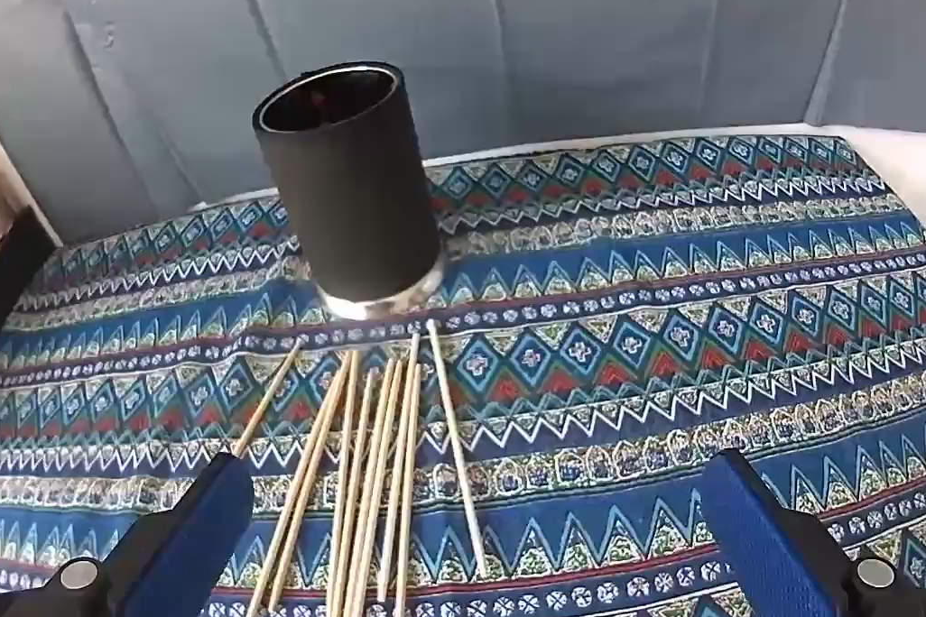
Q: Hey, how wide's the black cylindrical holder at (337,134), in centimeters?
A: Just about 10.1 cm.
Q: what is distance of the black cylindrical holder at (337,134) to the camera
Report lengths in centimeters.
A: Estimated at 32.6 cm.
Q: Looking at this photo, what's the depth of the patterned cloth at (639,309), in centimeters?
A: The patterned cloth at (639,309) sits about 40.1 cm away.
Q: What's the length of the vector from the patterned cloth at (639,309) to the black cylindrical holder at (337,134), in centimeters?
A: The distance is about 24.6 cm.
